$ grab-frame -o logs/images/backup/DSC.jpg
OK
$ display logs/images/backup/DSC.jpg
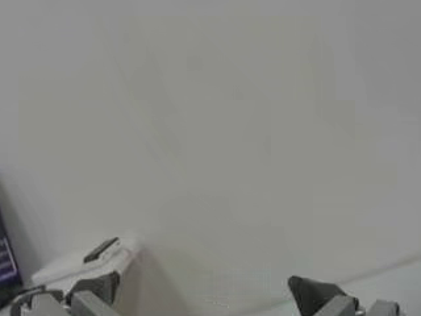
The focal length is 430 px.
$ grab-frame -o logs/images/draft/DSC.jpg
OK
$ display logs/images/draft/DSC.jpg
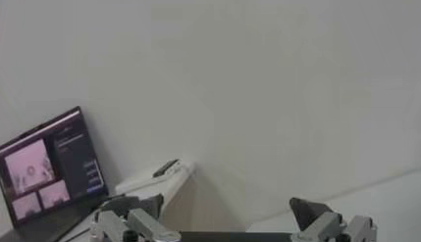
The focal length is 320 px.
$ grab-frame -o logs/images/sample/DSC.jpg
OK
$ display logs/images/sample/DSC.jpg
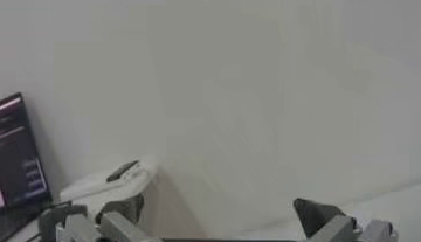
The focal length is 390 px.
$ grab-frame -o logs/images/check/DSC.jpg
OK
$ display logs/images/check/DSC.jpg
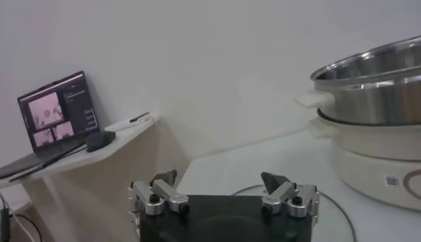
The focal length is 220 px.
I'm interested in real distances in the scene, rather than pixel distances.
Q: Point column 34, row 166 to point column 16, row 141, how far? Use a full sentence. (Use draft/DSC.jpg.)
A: The direct distance between point column 34, row 166 and point column 16, row 141 works out to 9.1 centimeters.
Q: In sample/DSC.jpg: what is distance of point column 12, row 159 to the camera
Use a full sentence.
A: The range from the camera to point column 12, row 159 is 84.8 centimeters.
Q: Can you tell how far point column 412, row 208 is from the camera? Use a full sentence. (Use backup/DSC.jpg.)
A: Point column 412, row 208 sits 72.2 centimeters from the camera.
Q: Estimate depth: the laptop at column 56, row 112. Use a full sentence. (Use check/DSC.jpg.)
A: The camera sees the laptop at column 56, row 112 at a depth of 87.0 centimeters.
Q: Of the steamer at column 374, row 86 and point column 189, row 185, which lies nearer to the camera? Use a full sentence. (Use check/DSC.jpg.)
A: Of the two, the steamer at column 374, row 86 and point column 189, row 185, the one nearest the camera is the steamer at column 374, row 86.
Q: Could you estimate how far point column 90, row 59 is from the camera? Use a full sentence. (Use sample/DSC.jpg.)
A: Point column 90, row 59 appears at a camera distance of 79.3 centimeters.
